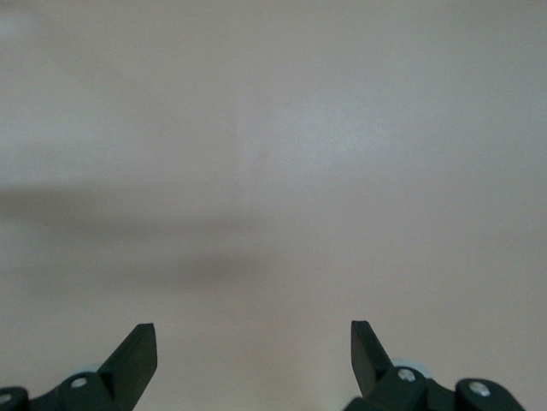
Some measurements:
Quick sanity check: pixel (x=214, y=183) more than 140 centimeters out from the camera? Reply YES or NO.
NO

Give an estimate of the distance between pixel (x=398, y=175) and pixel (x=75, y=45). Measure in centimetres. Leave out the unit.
65.5

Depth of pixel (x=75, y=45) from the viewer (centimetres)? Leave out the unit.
61.1

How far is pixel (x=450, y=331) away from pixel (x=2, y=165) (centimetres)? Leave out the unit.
94.9

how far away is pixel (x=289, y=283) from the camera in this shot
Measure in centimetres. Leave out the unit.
66.0

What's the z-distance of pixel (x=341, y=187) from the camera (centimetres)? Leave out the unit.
63.7

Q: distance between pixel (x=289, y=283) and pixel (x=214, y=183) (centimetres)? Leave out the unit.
24.7

